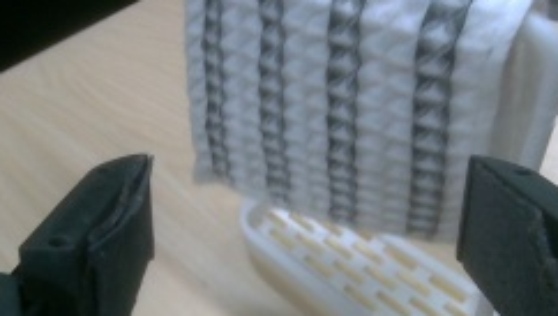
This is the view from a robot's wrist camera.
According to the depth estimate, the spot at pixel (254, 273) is 31.7 centimeters from the camera.
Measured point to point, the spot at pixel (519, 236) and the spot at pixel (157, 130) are 38.4 centimeters apart.
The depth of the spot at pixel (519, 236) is 8.2 centimeters.
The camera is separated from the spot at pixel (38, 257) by 6.3 centimeters.
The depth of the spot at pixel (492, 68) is 14.2 centimeters.
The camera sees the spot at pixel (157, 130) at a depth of 43.6 centimeters.
